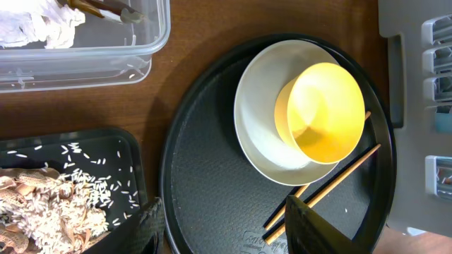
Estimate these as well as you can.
Side to side, the width of the yellow bowl is about 11.7 cm.
In this image, the depth of the yellow bowl is roughly 32.3 cm.
